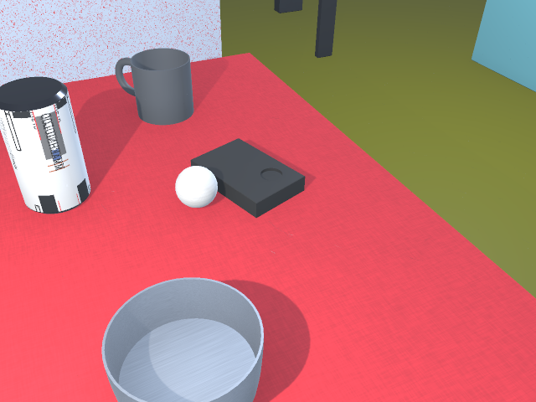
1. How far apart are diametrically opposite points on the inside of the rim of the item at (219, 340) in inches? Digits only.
4.1
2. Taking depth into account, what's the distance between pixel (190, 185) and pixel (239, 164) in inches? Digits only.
3.1
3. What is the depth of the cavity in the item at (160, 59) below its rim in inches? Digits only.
2.7
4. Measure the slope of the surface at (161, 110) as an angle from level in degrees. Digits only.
90
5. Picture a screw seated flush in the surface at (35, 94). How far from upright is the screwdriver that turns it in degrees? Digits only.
0
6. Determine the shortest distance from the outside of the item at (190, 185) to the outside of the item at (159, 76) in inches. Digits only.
6.1
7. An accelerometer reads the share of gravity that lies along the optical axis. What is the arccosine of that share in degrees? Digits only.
53
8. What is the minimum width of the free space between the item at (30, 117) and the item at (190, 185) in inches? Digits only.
3.7
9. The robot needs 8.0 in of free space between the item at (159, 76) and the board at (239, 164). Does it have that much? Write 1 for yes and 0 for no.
0
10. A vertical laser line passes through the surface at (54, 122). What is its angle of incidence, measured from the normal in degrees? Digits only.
90
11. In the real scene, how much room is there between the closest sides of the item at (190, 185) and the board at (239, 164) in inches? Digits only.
0.3
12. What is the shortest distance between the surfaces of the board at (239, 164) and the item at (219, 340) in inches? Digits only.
5.4
